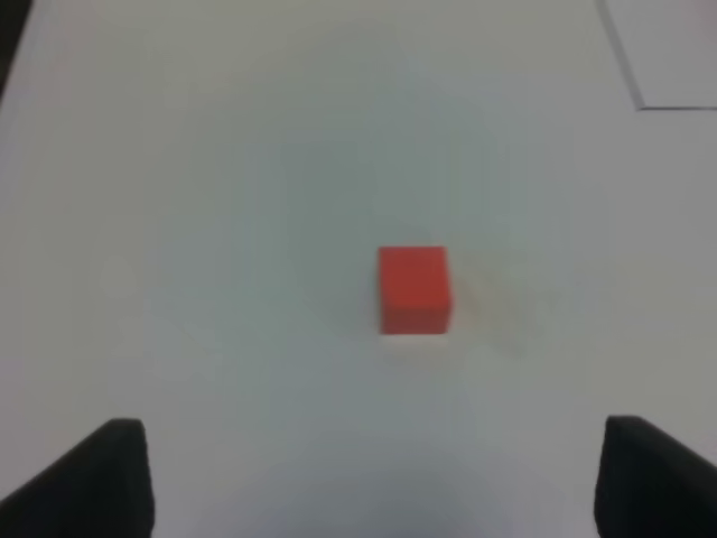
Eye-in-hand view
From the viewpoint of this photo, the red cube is 377 mm away.
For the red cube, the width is 39 mm.
